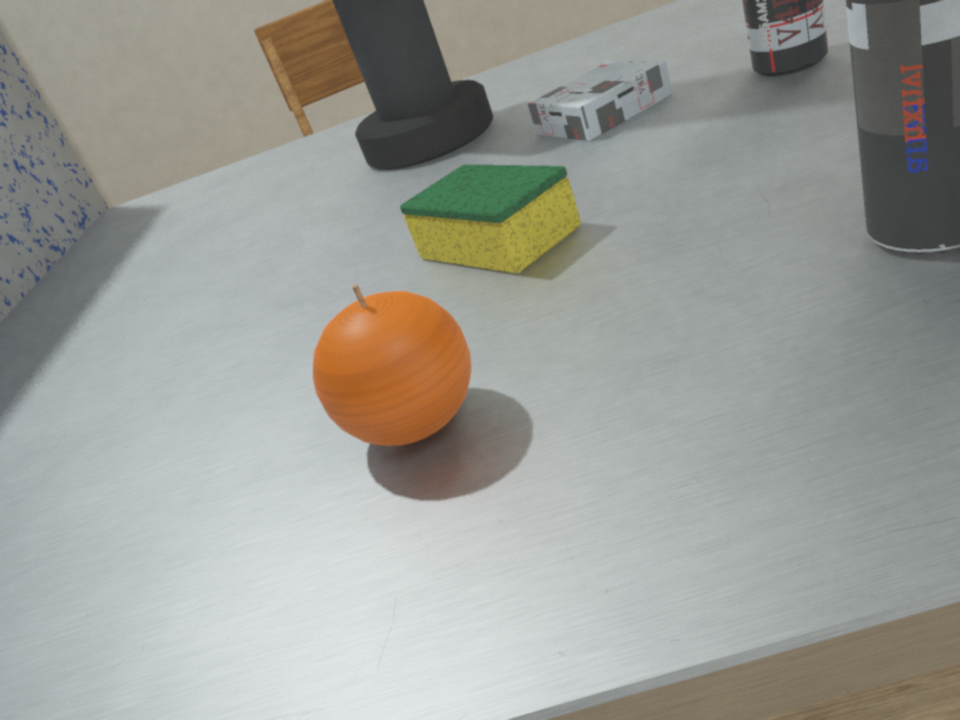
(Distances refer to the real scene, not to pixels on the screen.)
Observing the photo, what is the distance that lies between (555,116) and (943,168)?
1.147 feet

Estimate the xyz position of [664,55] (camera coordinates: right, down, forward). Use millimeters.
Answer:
(167, -276, 736)

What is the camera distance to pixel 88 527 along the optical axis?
38.3 cm

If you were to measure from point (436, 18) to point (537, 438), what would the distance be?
12.373 ft

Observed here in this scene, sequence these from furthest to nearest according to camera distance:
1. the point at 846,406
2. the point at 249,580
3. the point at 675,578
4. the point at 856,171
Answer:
the point at 856,171, the point at 249,580, the point at 846,406, the point at 675,578

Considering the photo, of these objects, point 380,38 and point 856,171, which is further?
point 380,38

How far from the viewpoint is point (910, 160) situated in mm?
322

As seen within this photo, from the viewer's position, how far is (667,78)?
628 mm

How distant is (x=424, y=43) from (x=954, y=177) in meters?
0.47

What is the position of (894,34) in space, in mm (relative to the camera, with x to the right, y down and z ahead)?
(153, -120, 299)

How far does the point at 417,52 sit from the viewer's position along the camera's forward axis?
0.68m

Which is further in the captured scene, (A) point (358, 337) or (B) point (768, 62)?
(B) point (768, 62)

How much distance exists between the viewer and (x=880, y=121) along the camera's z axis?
32.2 cm

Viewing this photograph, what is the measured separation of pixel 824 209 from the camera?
16.00 inches

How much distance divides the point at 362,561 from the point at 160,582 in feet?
0.30

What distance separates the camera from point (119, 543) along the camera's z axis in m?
0.36

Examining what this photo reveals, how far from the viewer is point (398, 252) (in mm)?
546
